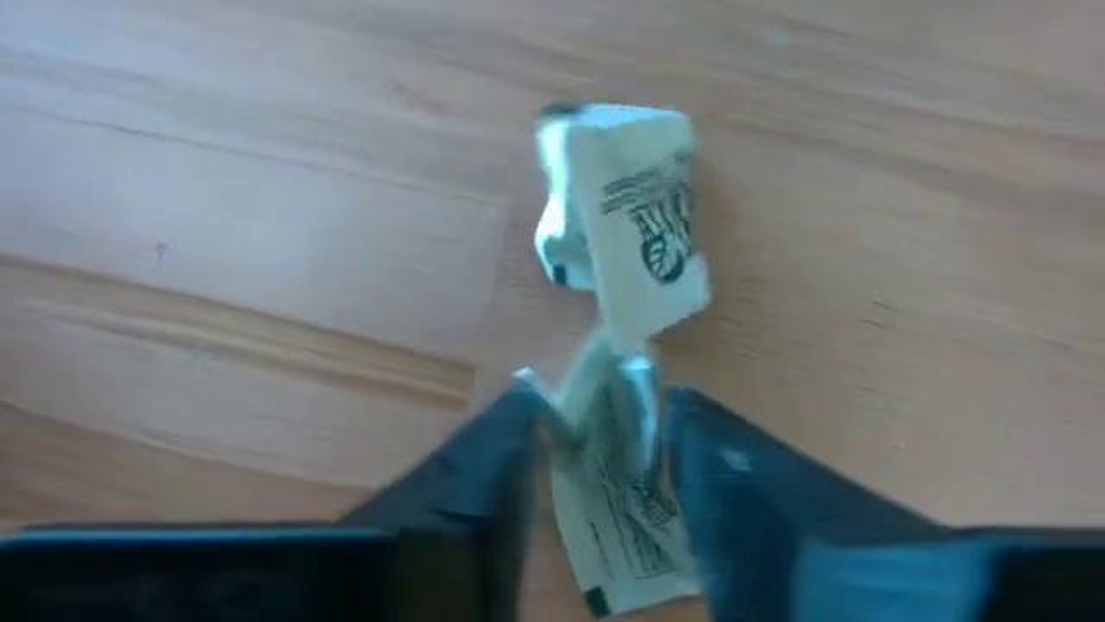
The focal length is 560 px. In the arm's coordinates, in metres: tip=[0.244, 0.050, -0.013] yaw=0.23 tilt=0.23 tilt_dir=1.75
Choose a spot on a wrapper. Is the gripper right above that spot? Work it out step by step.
Wrapper: pixel (615, 453)
Going straight down, the gripper lands at: (608, 414)
Offset right in the image ≈ 0.000 m
Offset up in the image ≈ -0.002 m
Image right, in the arm's axes = (cos(yaw), sin(yaw)) = (cos(0.23), sin(0.23)) = (0.974, 0.228)
Image up, in the arm's axes = (-sin(yaw), cos(yaw)) = (-0.228, 0.974)
Move = offset right × image right + offset up × image up = 0.000 × (0.974, 0.228) + (-0.002) × (-0.228, 0.974) = (0.000, -0.002) m
Target = tip + move = (0.244, 0.050) + (0.000, -0.002) = (0.244, 0.048) m
Length of the move = √(0.000² + (-0.002)²) = 0.002 m
Lined up (within 0.02 m)? 0.002 < 0.02, so yes
